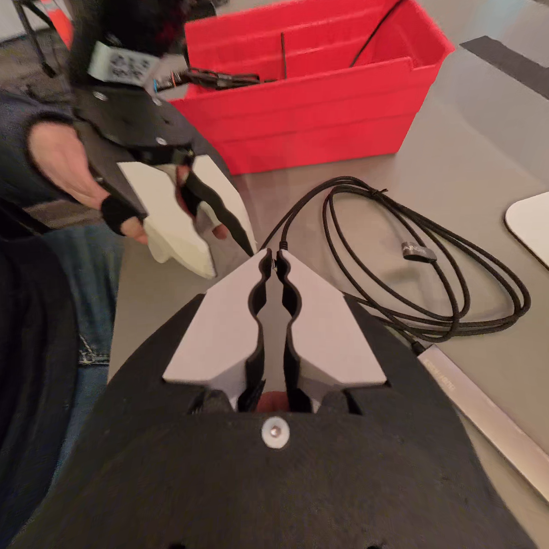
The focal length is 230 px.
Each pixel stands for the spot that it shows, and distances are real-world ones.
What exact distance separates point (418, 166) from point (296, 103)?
0.539 feet

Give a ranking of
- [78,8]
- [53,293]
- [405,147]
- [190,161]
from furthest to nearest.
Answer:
[405,147] > [53,293] > [190,161] > [78,8]

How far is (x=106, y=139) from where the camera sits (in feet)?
0.49

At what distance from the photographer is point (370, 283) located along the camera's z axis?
219 mm

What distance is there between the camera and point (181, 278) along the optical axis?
0.25 m

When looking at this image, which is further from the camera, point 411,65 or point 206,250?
point 411,65

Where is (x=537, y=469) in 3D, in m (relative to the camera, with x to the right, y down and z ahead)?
(0.167, 0.124, 0.146)

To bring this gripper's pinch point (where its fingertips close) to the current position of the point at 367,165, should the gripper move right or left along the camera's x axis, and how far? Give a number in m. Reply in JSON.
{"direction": "right", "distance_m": 0.117}

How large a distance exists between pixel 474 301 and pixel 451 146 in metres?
0.21

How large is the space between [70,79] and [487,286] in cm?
36.0

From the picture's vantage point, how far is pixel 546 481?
0.470 feet

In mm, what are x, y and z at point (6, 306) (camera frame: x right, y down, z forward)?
(-257, 30, 221)

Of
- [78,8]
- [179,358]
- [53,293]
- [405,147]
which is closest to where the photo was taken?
[179,358]

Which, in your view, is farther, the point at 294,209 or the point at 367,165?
the point at 367,165

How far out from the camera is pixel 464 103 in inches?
12.50

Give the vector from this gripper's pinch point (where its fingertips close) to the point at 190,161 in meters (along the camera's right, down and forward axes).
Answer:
(-0.071, -0.080, 0.041)

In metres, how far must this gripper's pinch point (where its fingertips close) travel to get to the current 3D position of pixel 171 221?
0.07

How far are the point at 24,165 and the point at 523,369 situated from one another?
42.5 cm

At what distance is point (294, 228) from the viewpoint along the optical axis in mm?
262

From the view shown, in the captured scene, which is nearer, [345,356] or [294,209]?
[345,356]

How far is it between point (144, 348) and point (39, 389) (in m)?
0.25

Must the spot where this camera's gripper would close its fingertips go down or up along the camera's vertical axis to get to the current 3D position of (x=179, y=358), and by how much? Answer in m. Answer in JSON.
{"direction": "down", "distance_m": 0.040}

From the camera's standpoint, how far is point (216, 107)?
0.757 feet

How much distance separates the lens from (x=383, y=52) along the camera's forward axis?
31.3 cm

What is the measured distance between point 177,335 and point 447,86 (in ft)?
1.61

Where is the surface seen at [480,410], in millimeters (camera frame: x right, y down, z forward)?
(146, 97, 164)

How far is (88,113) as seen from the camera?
0.472ft
